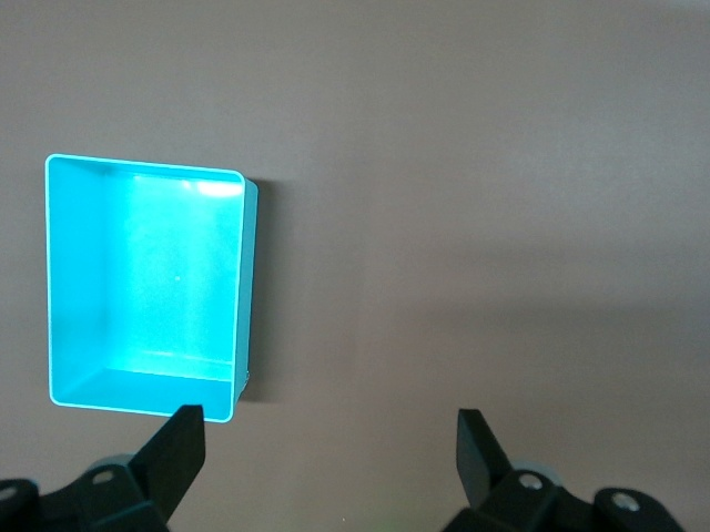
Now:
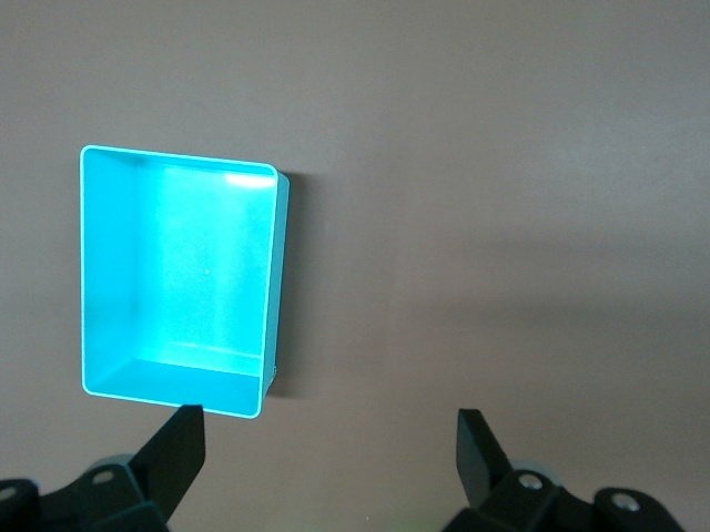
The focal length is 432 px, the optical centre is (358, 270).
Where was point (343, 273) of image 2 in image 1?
[312, 277]
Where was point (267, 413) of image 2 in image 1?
[240, 418]
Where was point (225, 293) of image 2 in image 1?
[196, 300]
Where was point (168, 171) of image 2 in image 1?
[136, 179]
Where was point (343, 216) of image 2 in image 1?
[311, 222]
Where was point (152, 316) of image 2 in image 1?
[122, 325]
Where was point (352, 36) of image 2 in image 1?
[316, 47]
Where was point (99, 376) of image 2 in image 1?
[67, 387]
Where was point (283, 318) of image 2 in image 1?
[254, 323]
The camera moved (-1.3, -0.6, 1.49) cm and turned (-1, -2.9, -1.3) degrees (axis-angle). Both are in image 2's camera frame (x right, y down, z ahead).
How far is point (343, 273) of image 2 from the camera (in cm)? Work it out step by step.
Match in image 1: (312, 277)
Lens distortion: small
With the camera's turn undone = (312, 277) rotated by (1, 2.9, 1.3) degrees = (334, 269)
Shift in x = 334 − 343 = -9 px, too small to triangulate
Estimated depth ≈ 61.3 cm
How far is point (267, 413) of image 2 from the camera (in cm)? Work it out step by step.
Match in image 1: (240, 418)
Lens distortion: small
With the camera's turn undone = (240, 418) rotated by (1, 2.9, 1.3) degrees = (261, 405)
Shift in y = 405 − 413 = -8 px, too small to triangulate
Estimated depth ≈ 65.9 cm
